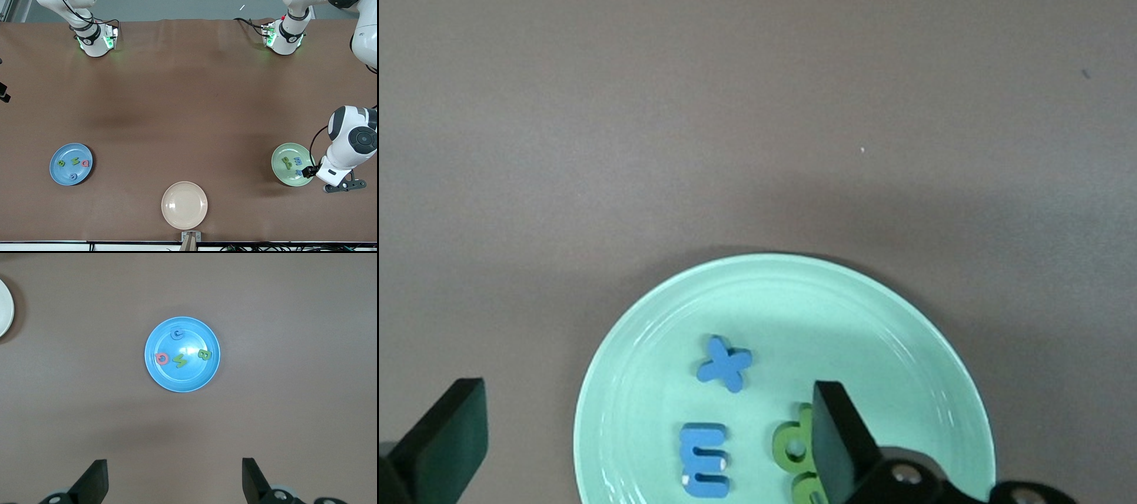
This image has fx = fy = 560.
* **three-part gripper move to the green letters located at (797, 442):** 6.9 centimeters to the right, 7.3 centimeters down and 11.6 centimeters forward.
